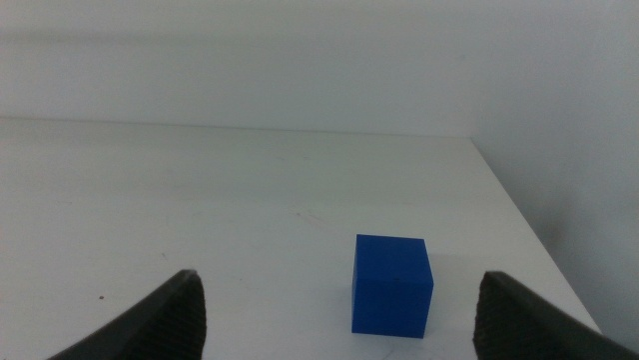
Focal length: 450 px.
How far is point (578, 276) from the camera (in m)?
0.595
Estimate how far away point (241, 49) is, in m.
0.602
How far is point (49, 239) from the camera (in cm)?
40.0
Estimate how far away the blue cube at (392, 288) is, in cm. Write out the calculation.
Real size ≈ 6.7 cm
Edge pixels: (389, 335), (396, 237)
Apparent size = sqrt((396 - 389)^2 + (335 - 237)^2) = 98 px
Distance = focal length * real size / apparent size = 450 * 6.7 / 98 = 30.8 cm
